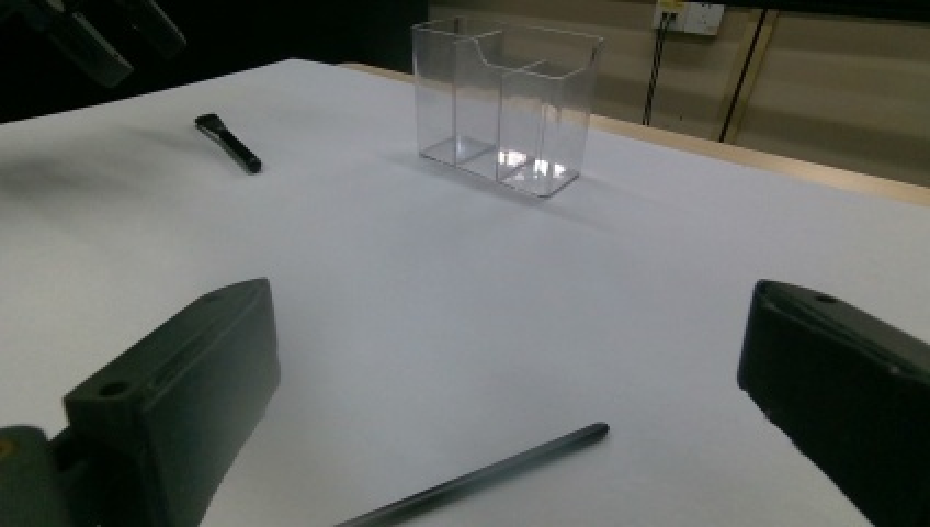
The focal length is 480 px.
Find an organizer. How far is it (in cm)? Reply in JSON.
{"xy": [505, 75], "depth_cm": 31.2}
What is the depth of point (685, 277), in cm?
26.9
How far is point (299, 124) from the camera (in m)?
0.46
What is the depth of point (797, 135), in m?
1.28
